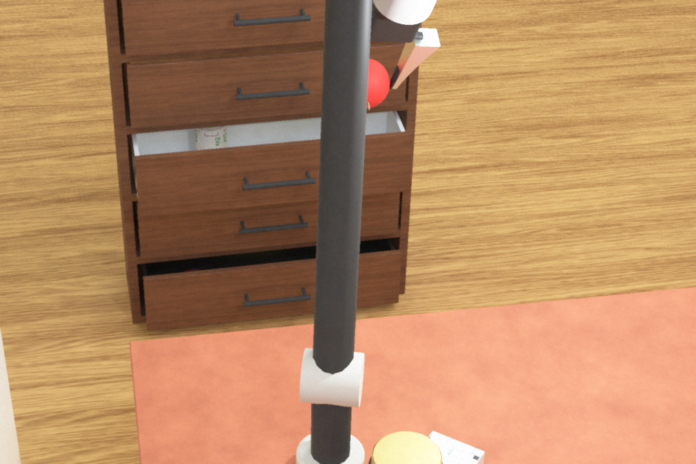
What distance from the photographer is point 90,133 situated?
363.3 cm

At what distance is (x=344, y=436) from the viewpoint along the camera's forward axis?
5.681 feet

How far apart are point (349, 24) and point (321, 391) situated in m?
0.439

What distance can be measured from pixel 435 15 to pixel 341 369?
262.6 cm

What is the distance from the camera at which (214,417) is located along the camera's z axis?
1863mm

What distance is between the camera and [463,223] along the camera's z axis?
336.8 cm

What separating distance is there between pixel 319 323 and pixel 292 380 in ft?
0.963

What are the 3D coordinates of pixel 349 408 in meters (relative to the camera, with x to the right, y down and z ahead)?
(0.002, 0.207, 1.714)

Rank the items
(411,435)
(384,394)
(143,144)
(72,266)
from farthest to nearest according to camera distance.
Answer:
1. (72,266)
2. (143,144)
3. (384,394)
4. (411,435)

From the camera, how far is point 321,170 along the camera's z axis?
1565 mm

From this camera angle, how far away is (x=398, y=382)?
1.924 meters

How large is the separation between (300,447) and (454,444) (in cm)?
18.9

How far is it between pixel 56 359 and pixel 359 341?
1.152 m

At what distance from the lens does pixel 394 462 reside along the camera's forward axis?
1.630 meters

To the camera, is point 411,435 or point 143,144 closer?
point 411,435

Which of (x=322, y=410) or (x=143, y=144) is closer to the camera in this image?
(x=322, y=410)

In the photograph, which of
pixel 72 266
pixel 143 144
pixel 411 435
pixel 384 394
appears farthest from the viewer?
pixel 72 266

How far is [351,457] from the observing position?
1764 millimetres

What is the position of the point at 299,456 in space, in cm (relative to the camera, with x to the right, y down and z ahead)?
(-5.8, 27.0, 176.4)

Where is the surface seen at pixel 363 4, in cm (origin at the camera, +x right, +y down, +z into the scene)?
(1.6, -22.8, 147.1)

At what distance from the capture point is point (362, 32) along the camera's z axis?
58.47 inches

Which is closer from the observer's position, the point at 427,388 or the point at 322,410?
the point at 322,410

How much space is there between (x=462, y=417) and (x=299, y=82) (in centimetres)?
106.5
